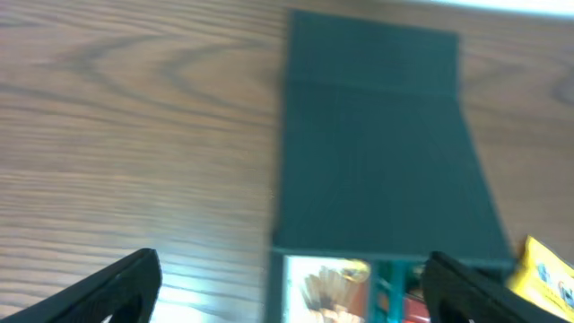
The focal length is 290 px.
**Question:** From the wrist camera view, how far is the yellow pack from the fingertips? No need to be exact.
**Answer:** The yellow pack lies roughly 14 in from the fingertips.

